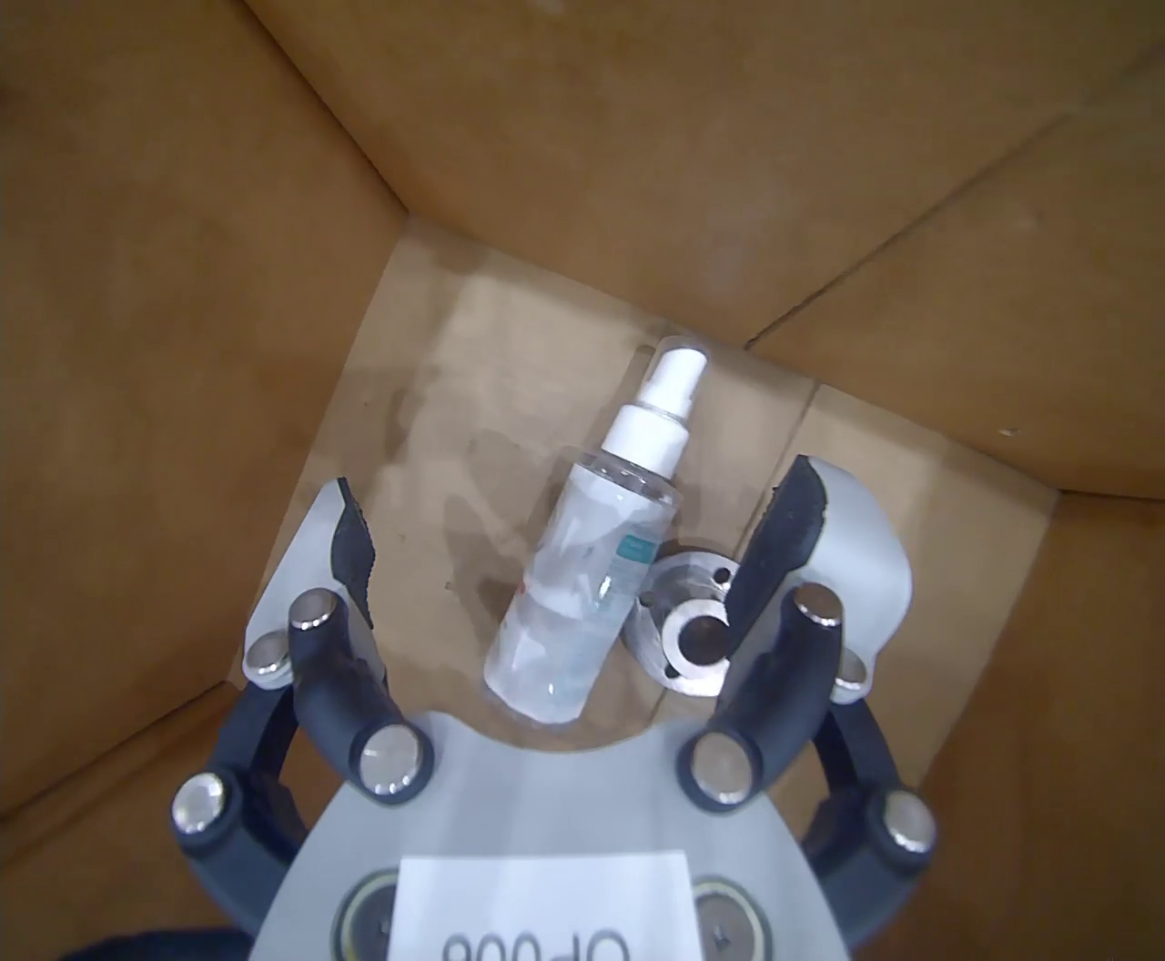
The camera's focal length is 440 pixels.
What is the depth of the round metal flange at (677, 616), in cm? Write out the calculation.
Physical span ≈ 5.3 cm
Endpoints: (671, 689), (684, 551)
Span in the image = √((684 - 671)² + (689 - 551)²) = 139 px
Depth = focal length · physical span / span in the image = 440 · 5.3 / 139 = 16.8 cm
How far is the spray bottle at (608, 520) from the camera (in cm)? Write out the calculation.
Physical span ≈ 13.6 cm
Endpoints: (520, 712), (692, 342)
Span in the image = √((692 - 520)² + (712 - 342)²) = 408 px
Depth = focal length · physical span / span in the image = 440 · 13.6 / 408 = 14.7 cm
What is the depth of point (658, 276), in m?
0.14
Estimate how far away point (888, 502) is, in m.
0.17
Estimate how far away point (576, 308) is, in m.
0.17
